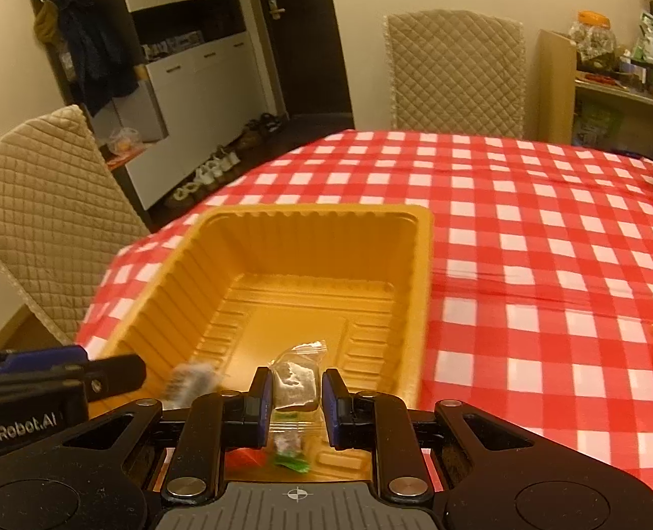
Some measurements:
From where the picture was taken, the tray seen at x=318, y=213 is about 32.7 centimeters away.
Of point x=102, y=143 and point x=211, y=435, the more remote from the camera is point x=102, y=143.
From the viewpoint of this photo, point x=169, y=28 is 206.1 centimeters away.
